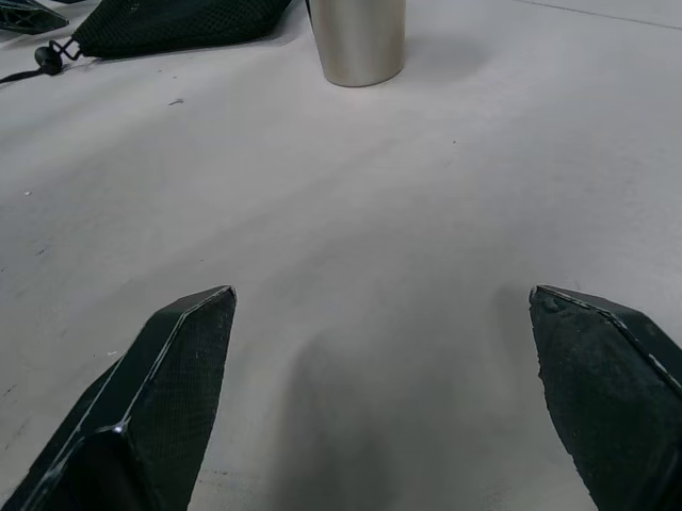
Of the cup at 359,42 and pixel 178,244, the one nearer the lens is pixel 178,244.
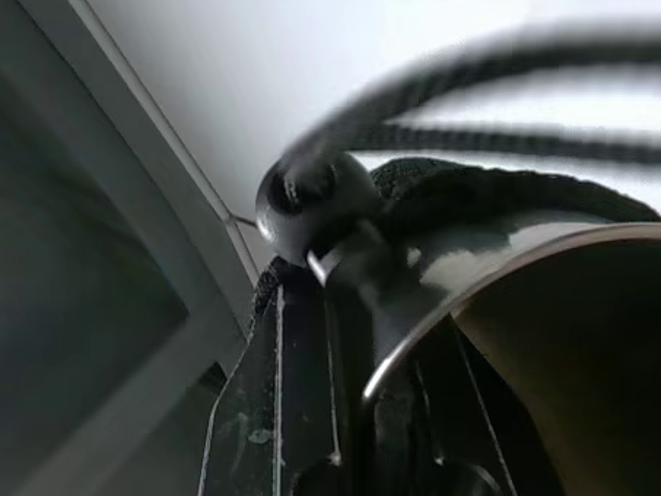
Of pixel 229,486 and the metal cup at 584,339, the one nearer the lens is pixel 229,486.
